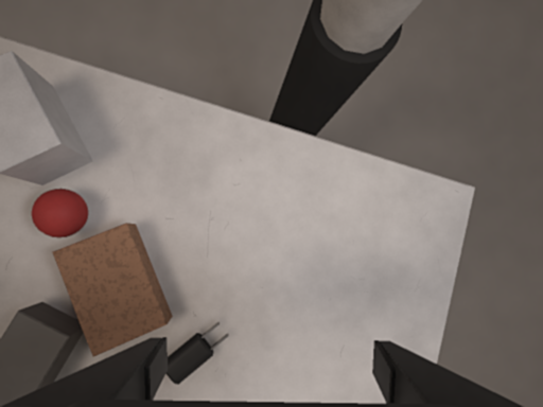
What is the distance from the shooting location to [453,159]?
1350 mm

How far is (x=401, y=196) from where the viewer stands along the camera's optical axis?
1.148 feet

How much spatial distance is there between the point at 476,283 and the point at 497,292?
3.47 inches

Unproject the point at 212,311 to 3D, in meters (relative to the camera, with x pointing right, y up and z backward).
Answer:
(-0.052, -0.095, -0.319)

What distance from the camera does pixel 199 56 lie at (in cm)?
126.8

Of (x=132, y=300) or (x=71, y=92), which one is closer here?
(x=132, y=300)

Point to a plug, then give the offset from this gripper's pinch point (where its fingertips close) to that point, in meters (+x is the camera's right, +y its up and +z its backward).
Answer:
[191,356], offset (-0.065, -0.059, -0.138)

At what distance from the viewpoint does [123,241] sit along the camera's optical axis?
0.938ft

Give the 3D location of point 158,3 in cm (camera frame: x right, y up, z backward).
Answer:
(-39.5, 69.9, -126.7)

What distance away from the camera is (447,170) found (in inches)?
52.88

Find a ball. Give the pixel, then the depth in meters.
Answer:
[59,213], 0.275 meters

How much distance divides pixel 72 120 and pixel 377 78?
1.231 m

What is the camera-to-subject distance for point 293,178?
339 millimetres

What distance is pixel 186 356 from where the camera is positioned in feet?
0.977

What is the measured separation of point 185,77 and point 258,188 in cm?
105.3

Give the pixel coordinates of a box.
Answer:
(112,287)

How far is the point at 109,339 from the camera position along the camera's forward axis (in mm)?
278

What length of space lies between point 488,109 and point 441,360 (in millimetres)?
948

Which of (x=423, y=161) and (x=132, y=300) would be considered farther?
(x=423, y=161)

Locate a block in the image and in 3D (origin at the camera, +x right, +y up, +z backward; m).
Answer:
[35, 349], at (-0.173, -0.107, -0.266)

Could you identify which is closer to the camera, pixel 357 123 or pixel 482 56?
pixel 357 123
